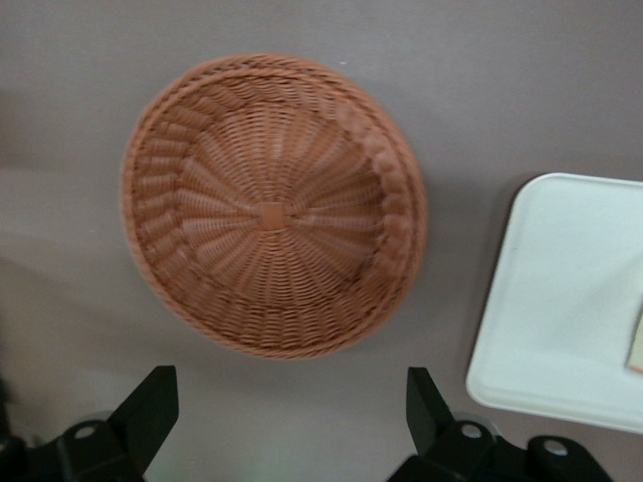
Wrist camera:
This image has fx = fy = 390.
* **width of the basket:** 287 mm.
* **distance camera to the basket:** 396 mm.
